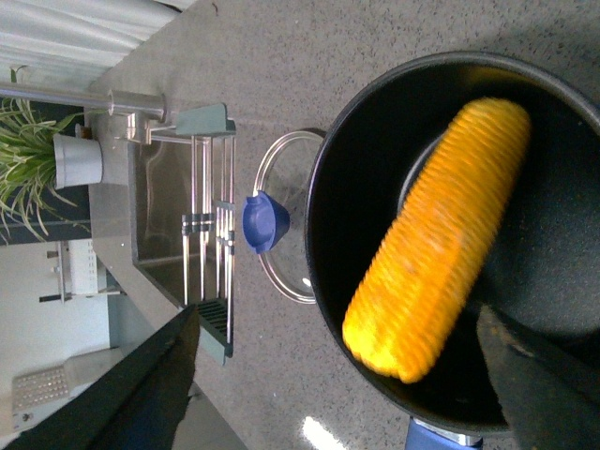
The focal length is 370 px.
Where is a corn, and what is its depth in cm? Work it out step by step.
Location: (407, 304)
Edge pixels: (374, 370), (508, 101)
Apparent size = sqrt((508 - 374)^2 + (370 - 101)^2) = 301 px
Real size ≈ 14.8 cm
Distance from the camera = focal length * real size / apparent size = 370 * 14.8 / 301 = 18.2 cm
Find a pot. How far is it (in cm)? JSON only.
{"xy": [540, 274], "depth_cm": 20.3}
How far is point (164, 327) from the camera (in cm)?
8.7
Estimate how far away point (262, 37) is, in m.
0.40
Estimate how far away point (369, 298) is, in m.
0.19
